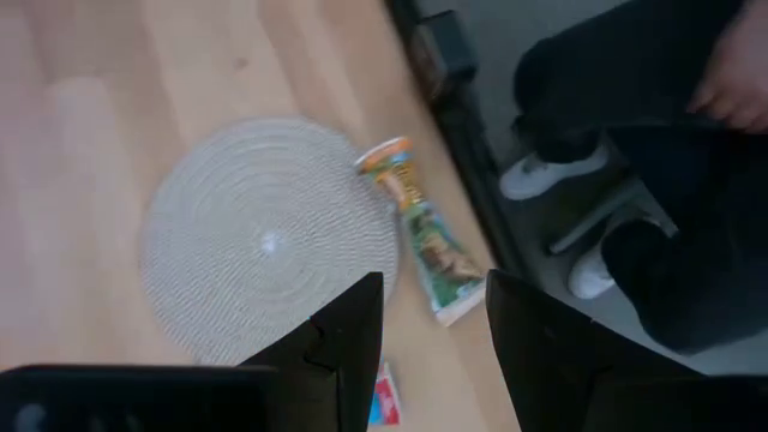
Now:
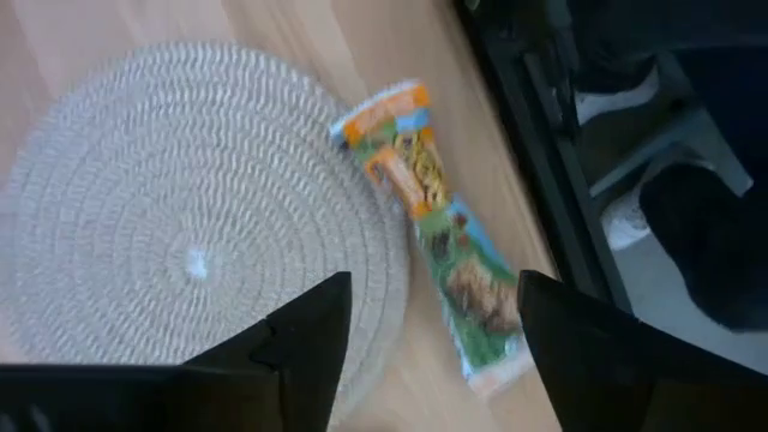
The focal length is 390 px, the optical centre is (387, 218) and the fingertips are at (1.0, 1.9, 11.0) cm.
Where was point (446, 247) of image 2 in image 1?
[419, 226]
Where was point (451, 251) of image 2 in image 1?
[423, 229]
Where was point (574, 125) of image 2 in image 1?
[494, 163]
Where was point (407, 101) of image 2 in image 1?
[398, 147]
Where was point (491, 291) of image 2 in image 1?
[447, 254]
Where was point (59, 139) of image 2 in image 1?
[189, 171]
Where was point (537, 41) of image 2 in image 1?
[468, 113]
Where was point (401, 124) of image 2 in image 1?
[394, 159]
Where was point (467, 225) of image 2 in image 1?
[432, 215]
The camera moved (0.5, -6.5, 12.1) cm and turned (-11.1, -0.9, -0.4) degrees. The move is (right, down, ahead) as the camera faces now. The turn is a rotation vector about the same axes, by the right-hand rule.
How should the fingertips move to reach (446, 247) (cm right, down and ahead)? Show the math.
Same point in image 1: (419, 226)
Lens distortion: small
Without the rotation = (419, 226) rotated by (11.1, 0.9, 0.4) degrees = (426, 150)
Shift in y = 150 - 247 = -97 px
Pixels from centre = 150 - 218 = -68 px
Depth = (focal length * move down - pixels from centre * move ahead) / shift = (390 * (-6.5) - (-68) * 12.1) / (-97) = (-2535 - (-822.8)) / (-97) = -1712.2 / (-97) = 17.7 cm
Right of the camera = (x - centre x) * depth / focal length = (446 - 387) * 17.7 / 390 = 2.7 cm
Down from the camera = (y - centre y) * depth / focal length = (247 - 218) * 17.7 / 390 = 1.3 cm
From the fingertips = (right, down, depth) - fingertips = (2.7, 1.3, 17.7) - (1.0, 1.9, 11.0) = (1.7, -0.6, 6.7) cm
Would the fingertips close on that exact spot? no
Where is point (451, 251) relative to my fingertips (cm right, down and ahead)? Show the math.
Same point in image 1: (423, 229)
Lens distortion: small
Without the rotation = (423, 229) rotated by (11.1, 0.9, 0.4) degrees = (430, 153)
Shift in y = 153 - 251 = -98 px
Pixels from centre = 153 - 218 = -65 px
Depth = (focal length * move down - pixels from centre * move ahead) / shift = (390 * (-6.5) - (-65) * 12.1) / (-98) = (-2535 - (-786.5)) / (-98) = -1748.5 / (-98) = 17.8 cm
Right of the camera = (x - centre x) * depth / focal length = (451 - 387) * 17.8 / 390 = 2.9 cm
Down from the camera = (y - centre y) * depth / focal length = (251 - 218) * 17.8 / 390 = 1.5 cm
From the fingertips = (right, down, depth) - fingertips = (2.9, 1.5, 17.8) - (1.0, 1.9, 11.0) = (1.9, -0.4, 6.8) cm
Would the fingertips close on that exact spot? no
